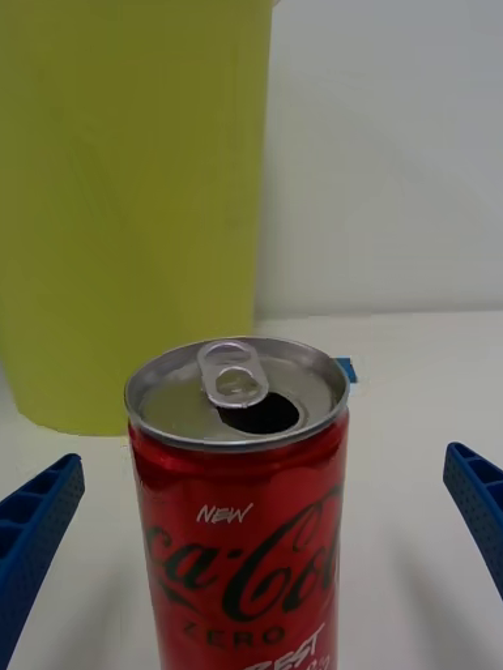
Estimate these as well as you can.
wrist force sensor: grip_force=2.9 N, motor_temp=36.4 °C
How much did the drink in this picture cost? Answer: I can't tell what the drink cost from a photo.
Depth ordering question: the surface at (101, 517) in front of the surface at (434, 135) relative to the camera? Return a boolean. Answer: True
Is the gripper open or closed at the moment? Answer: The gripper is open, with its two fingers spread wide apart.
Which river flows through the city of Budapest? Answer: The Danube
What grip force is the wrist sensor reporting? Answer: 2.9 N
From where this photo was taken, how far away is the red can at pixel (242, 536)? Answer: 10.6 cm.
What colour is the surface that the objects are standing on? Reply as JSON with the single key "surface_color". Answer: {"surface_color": "white"}
